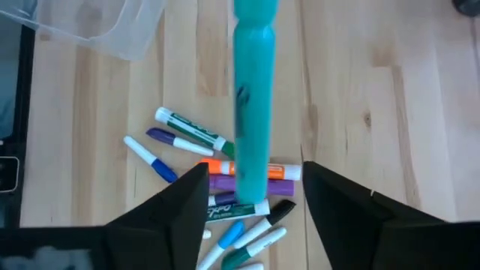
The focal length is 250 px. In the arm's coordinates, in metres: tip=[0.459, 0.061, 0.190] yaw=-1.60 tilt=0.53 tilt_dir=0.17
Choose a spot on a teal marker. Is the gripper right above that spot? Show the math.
Teal marker: at (256, 11)
Where the gripper would land: (262, 174)
Gap right in the image ≈ -0.001 m
Gap up in the image ≈ 0.053 m
Image right, in the arm's axes = (cos(yaw), sin(yaw)) = (cos(-1.60), sin(-1.60)) = (-0.029, -1.000)
Image up, in the arm's axes = (-sin(yaw), cos(yaw)) = (1.000, -0.029)
Move = gap right * image right + gap up * image up = -0.001 * (-0.029, -1.000) + 0.053 * (1.000, -0.029) = (0.053, -0.001) m
Target = tip + move = (0.459, 0.061) + (0.053, -0.001) = (0.512, 0.060) m
Distance to move = sqrt(0.053^2 + (-0.001)^2) = 0.053 m
Lined up (within 0.02 m)? 0.053 >= 0.02, so no
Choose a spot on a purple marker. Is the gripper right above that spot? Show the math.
Purple marker: at (163, 136)
Where the gripper would land: (262, 174)
Gap right in the image ≈ -0.124 m
Gap up in the image ≈ 0.044 m
Image right, in the arm's axes = (cos(yaw), sin(yaw)) = (cos(-1.60), sin(-1.60)) = (-0.029, -1.000)
Image up, in the arm's axes = (-sin(yaw), cos(yaw)) = (1.000, -0.029)
Move = gap right * image right + gap up * image up = -0.124 * (-0.029, -1.000) + 0.044 * (1.000, -0.029) = (0.048, 0.123) m
Target = tip + move = (0.459, 0.061) + (0.048, 0.123) = (0.507, 0.184) m
Distance to move = sqrt(0.048^2 + 0.123^2) = 0.132 m
Lined up (within 0.02 m)? 0.132 >= 0.02, so no
